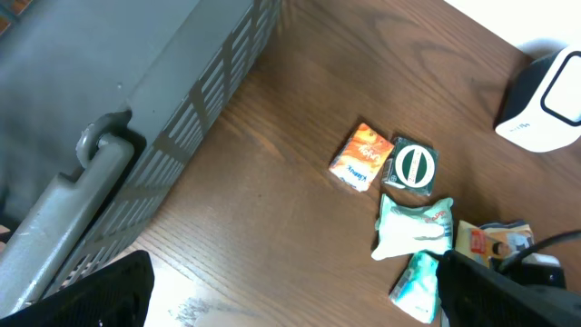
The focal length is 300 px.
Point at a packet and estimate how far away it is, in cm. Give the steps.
Location: (414, 228)
Endpoints: (375, 227), (452, 231)
Apparent size = sqrt((452 - 375)**2 + (231 - 227)**2) = 77 px
Real size ~ 9.8 cm
Depth = focal length * real size / apparent size = 300 * 9.8 / 77 = 38.2 cm
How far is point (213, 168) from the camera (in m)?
0.368
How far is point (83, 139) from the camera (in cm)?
9.5
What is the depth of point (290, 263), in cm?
36.9
